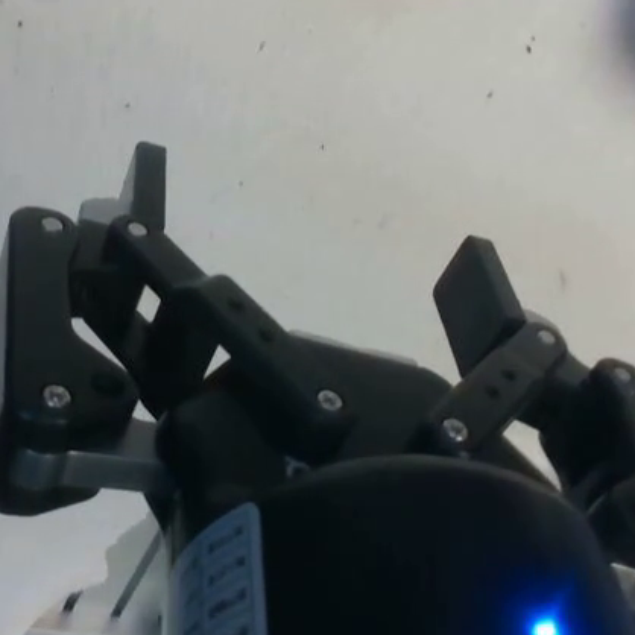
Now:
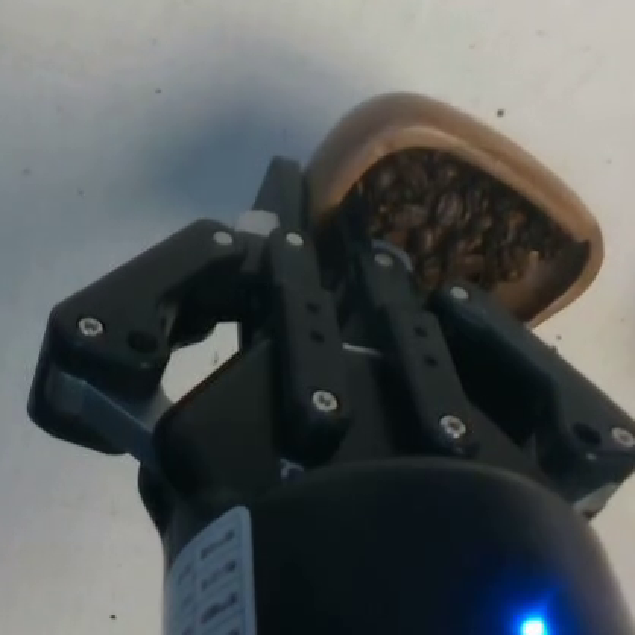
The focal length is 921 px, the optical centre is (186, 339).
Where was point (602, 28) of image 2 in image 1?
out of view
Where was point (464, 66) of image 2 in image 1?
out of view
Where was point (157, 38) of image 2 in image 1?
out of view
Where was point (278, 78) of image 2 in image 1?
out of view
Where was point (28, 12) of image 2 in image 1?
out of view
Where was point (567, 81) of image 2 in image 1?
out of view
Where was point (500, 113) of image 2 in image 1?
out of view
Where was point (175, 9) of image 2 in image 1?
out of view
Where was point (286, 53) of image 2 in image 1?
out of view
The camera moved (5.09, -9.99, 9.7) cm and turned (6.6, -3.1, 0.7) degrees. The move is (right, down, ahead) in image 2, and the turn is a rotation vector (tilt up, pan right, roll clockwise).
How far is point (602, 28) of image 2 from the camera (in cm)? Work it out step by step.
Match in image 1: out of view, so can't triangulate
Depth ≈ 30.9 cm
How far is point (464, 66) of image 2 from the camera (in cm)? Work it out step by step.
Match in image 1: out of view, so can't triangulate
Depth ≈ 31.2 cm
